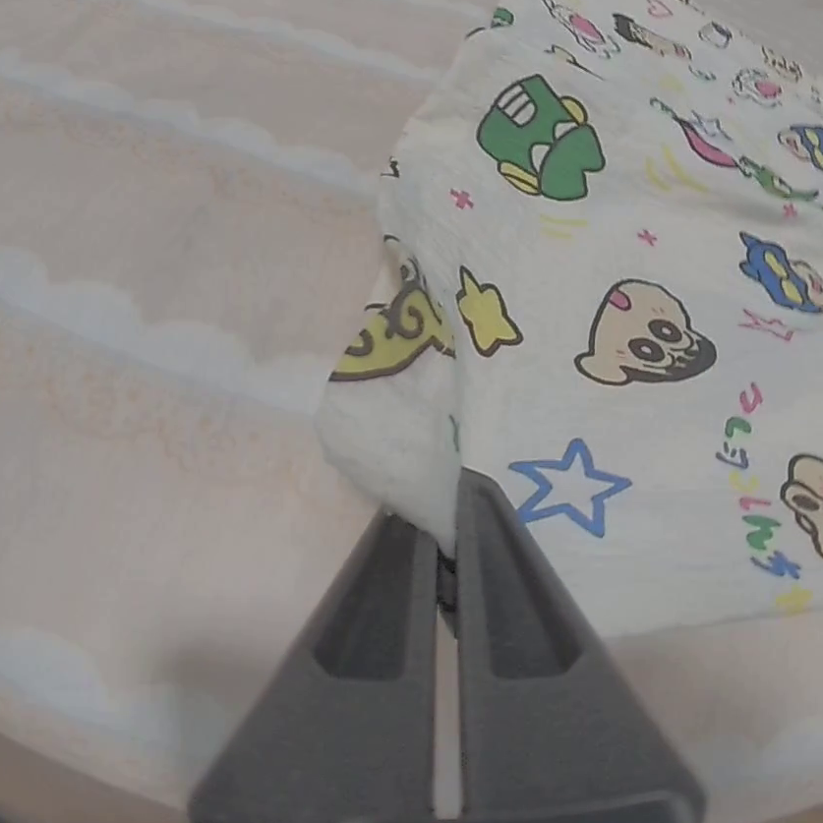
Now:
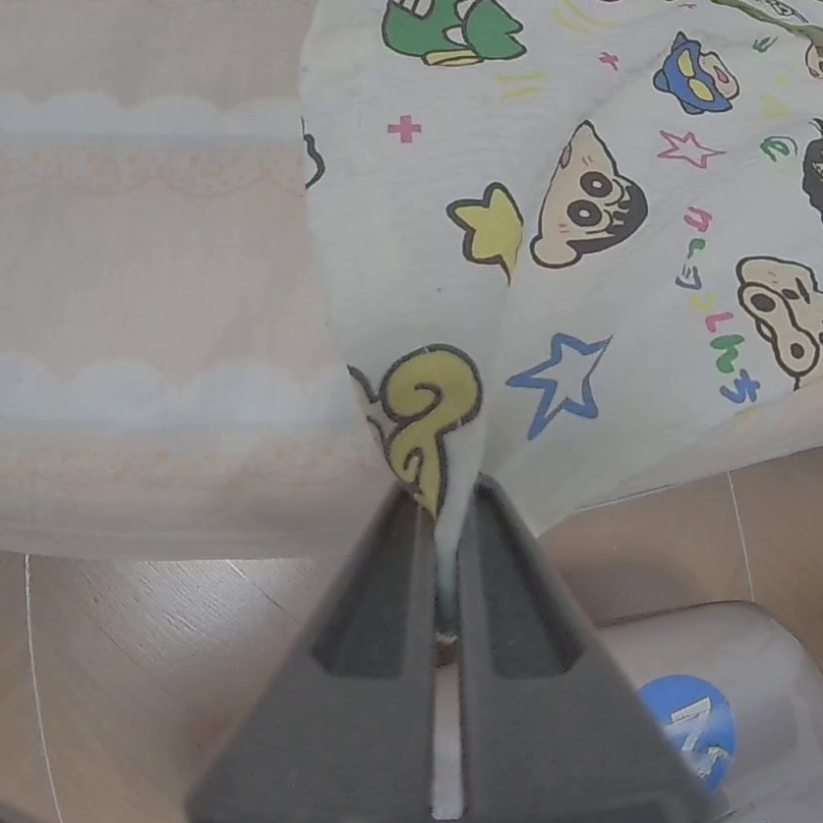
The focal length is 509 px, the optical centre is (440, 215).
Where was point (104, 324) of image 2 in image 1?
[47, 594]
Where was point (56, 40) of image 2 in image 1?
[102, 206]
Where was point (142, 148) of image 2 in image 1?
[148, 386]
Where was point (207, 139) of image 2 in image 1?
[228, 397]
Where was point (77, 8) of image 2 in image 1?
[137, 171]
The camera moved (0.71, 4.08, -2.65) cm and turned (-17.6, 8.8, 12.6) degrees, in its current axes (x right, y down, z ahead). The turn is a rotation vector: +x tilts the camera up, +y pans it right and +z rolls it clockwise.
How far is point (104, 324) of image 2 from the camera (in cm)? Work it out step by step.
Match in image 1: (47, 594)
Lens distortion: too large to triangulate
Estimated depth ≈ 10.5 cm
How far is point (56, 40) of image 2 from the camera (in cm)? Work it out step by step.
Match in image 1: (102, 206)
Lens distortion: too large to triangulate
Estimated depth ≈ 13.7 cm
